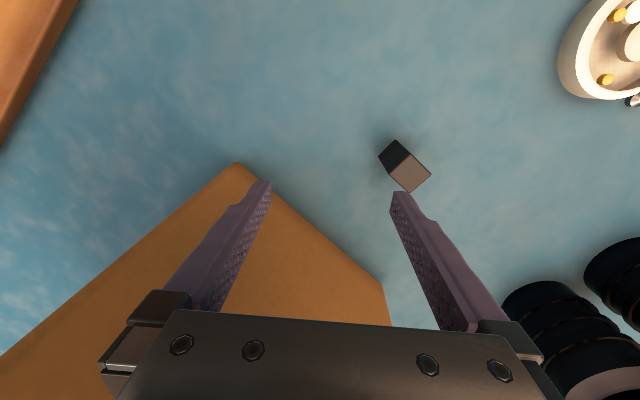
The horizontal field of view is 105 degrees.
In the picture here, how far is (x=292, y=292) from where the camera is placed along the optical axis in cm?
23.2

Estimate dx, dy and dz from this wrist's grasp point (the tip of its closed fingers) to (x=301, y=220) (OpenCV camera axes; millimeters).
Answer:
(-33, 30, 173)

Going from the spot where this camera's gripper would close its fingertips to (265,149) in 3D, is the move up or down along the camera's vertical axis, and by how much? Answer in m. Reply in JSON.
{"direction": "up", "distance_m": 0.063}

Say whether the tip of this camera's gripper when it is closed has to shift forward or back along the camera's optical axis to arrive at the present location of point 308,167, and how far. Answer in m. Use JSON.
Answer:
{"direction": "forward", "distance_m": 0.158}

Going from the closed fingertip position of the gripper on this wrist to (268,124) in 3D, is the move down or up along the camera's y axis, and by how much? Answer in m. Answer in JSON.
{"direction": "up", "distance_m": 0.090}

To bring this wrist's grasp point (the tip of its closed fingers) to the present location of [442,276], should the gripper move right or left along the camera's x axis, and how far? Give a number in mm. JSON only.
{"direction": "right", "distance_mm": 38}

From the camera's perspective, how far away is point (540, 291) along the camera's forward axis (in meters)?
0.377

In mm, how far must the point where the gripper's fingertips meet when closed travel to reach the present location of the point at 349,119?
162

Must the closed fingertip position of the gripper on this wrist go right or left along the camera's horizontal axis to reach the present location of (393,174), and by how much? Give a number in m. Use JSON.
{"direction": "right", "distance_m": 0.068}

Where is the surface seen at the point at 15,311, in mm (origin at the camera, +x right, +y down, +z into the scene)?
(-589, 216, 479)

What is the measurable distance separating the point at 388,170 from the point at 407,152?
2.6 cm

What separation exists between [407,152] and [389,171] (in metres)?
0.026

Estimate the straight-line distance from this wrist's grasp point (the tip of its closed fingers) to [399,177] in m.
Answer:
0.116

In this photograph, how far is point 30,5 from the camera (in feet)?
0.796

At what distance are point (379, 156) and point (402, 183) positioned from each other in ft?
0.207

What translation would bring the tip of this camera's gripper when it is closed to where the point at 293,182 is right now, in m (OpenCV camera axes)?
(-0.044, -0.022, 0.168)

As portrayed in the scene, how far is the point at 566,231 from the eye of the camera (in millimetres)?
350

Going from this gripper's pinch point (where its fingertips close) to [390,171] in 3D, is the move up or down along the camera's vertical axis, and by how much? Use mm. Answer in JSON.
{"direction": "up", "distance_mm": 27}

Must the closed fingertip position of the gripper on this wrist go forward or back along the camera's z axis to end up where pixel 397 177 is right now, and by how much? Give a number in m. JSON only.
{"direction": "forward", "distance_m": 0.087}

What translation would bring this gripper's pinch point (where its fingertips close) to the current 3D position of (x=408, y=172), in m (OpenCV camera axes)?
(0.082, -0.026, 0.084)
